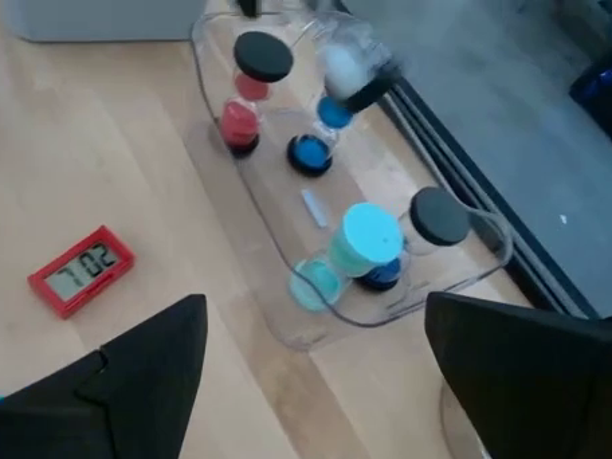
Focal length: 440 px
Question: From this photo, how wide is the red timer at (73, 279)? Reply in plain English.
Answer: The real-world width of the red timer at (73, 279) is close to 3.7 centimeters.

